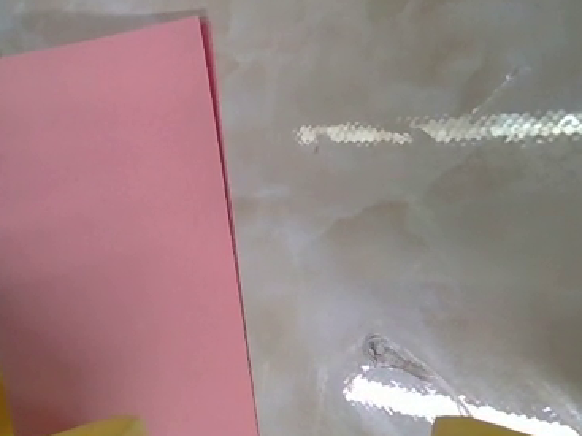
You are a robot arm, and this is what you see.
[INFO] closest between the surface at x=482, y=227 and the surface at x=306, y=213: The surface at x=482, y=227.
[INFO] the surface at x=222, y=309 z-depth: 0.15 m.
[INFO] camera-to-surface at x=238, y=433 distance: 0.15 m.
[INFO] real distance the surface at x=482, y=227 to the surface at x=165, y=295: 0.09 m.
